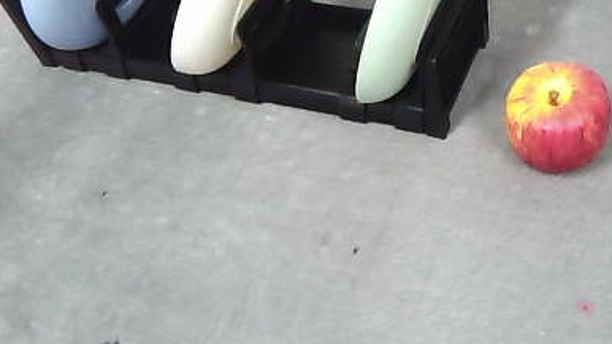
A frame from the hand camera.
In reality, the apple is 0.066 metres wide.
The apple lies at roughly 0.473 metres from the camera.
